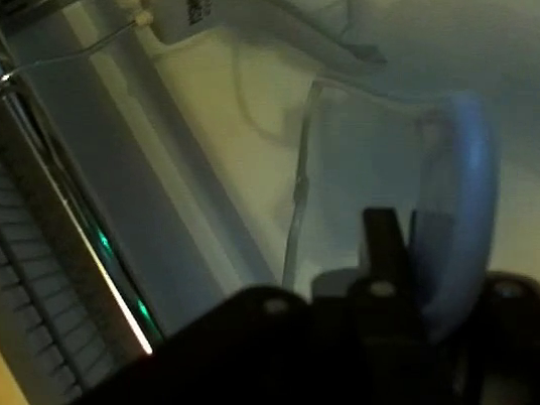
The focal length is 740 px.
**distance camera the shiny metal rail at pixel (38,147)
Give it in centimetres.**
39.7 centimetres.

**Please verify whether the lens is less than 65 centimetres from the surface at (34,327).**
Yes.

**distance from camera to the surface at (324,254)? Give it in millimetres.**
672 millimetres.

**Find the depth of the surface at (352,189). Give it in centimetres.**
67.5 centimetres.

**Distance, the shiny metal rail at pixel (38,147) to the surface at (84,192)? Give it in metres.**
0.035 metres.

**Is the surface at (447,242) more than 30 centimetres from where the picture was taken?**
No.

